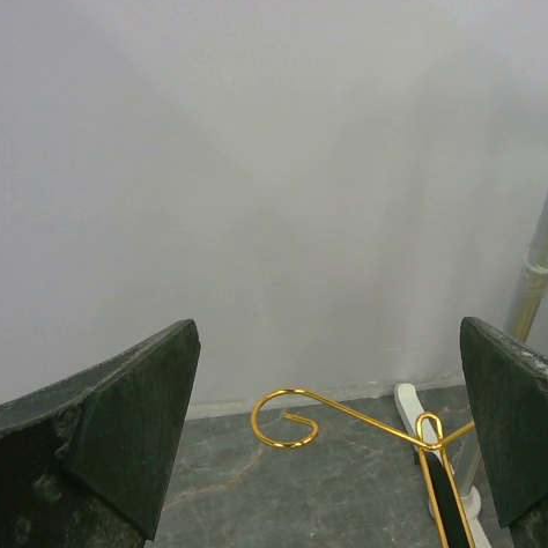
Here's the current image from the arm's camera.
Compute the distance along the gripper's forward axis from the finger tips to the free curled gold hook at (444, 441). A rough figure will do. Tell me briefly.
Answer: About 1 inch, forward only.
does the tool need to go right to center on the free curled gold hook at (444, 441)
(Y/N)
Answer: Y.
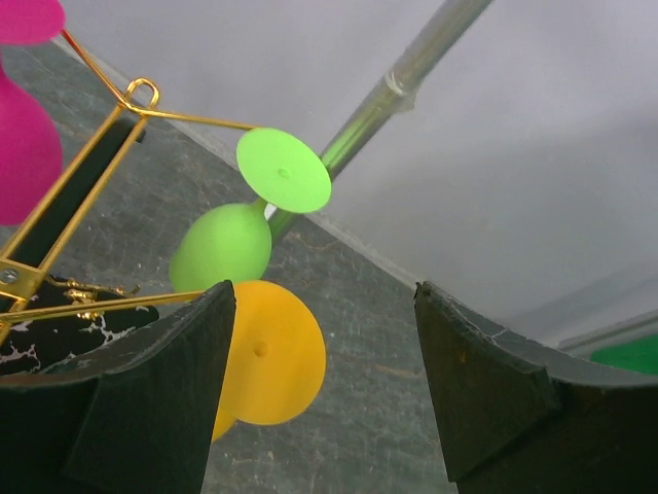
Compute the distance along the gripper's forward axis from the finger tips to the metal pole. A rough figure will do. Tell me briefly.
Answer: About 6 inches, forward only.
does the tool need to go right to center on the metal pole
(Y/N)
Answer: Y.
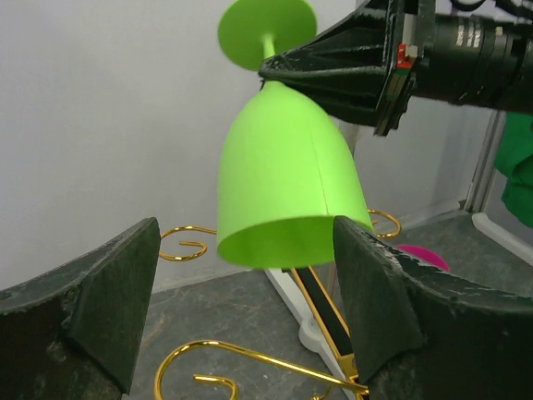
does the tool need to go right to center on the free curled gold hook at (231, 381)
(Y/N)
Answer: N.
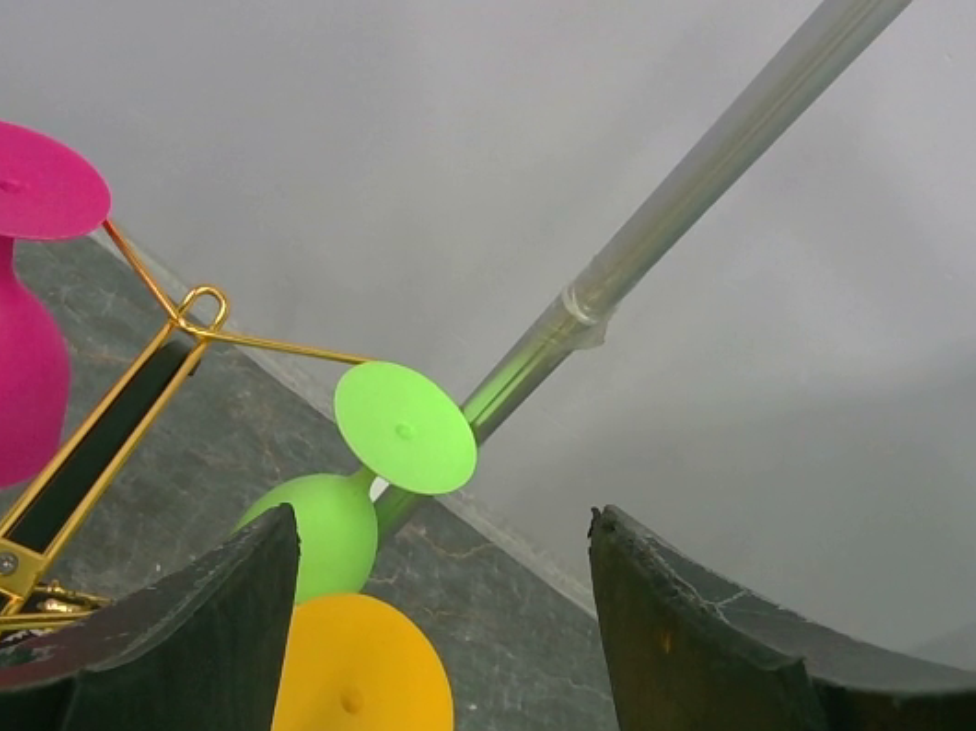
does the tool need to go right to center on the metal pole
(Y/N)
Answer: Y.
